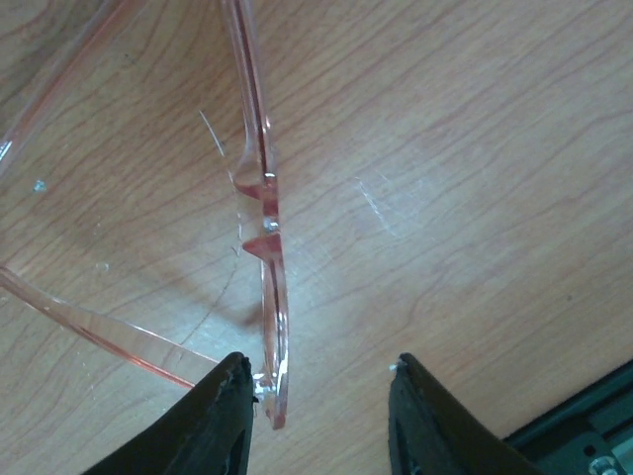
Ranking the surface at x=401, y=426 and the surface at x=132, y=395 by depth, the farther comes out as the surface at x=132, y=395.
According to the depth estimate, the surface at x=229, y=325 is 16.4 cm from the camera.
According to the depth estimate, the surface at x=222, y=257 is 15.1 cm from the camera.
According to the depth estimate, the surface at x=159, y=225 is 14.2 cm from the camera.
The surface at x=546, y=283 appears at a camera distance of 18.0 cm.
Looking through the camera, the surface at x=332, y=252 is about 15.7 cm away.
